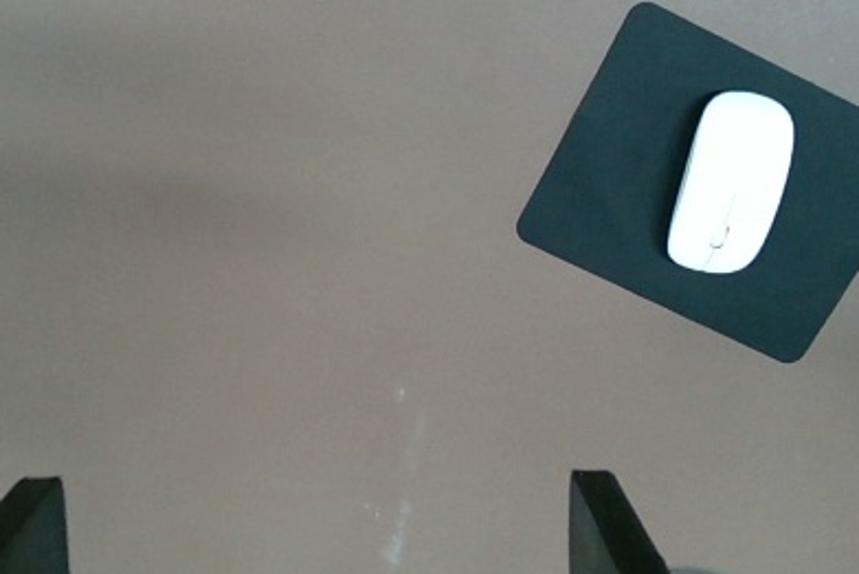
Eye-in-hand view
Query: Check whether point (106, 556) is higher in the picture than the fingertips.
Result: No.
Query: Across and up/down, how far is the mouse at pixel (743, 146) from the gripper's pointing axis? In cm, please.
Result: The sideways and vertical offset from the gripper's axis to the mouse at pixel (743, 146) is 22.3 cm to the right and 4.6 cm up.
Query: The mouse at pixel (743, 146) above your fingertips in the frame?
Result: Yes.
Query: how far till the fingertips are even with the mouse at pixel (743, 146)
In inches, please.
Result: The mouse at pixel (743, 146): 13.1 in.
